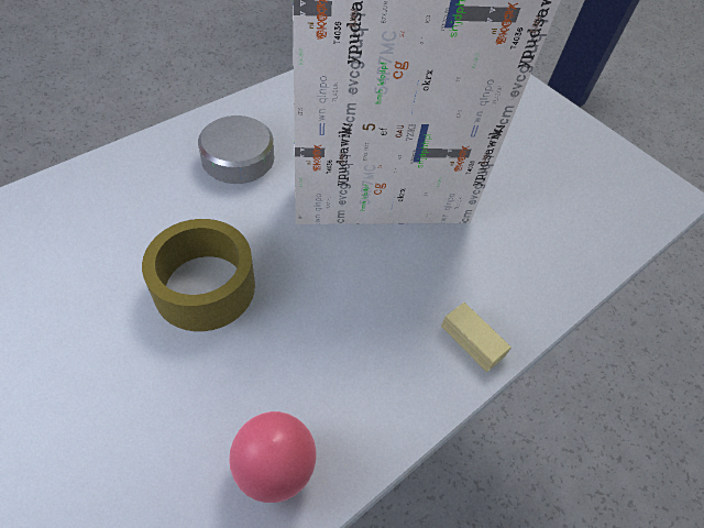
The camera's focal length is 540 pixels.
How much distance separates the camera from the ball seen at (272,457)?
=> 0.386 meters
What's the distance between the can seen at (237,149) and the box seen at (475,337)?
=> 0.330 meters
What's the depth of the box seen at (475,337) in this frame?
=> 0.506 meters
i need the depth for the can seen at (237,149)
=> 0.605 meters
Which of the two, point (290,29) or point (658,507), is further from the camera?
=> point (290,29)
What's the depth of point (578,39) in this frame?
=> 1.613 meters
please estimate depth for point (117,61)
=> 1.703 meters
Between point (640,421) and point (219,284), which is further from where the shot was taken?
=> point (640,421)
